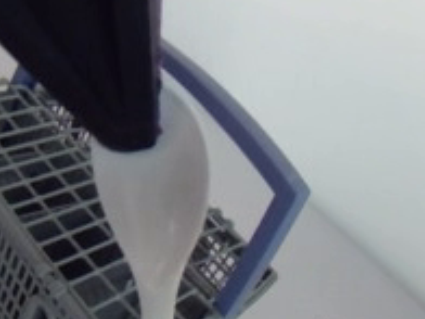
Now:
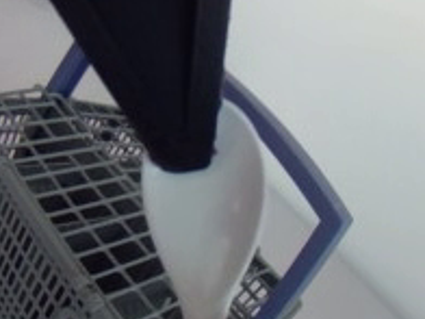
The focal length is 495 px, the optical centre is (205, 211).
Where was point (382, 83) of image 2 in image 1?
[364, 48]
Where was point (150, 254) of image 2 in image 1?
[112, 238]
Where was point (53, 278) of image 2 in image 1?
[21, 268]
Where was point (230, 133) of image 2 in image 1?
moved
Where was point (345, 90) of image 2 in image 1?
[328, 57]
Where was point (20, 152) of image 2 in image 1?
out of view
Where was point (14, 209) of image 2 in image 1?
out of view
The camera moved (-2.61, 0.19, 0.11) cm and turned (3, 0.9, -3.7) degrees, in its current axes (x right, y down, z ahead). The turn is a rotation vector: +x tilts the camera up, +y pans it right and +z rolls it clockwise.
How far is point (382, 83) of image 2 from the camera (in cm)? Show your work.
In image 1: (364, 48)
Lens distortion: too large to triangulate
Estimated depth ≈ 67.6 cm
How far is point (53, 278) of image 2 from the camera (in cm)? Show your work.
In image 1: (21, 268)
Lens distortion: too large to triangulate
Estimated depth ≈ 25.5 cm
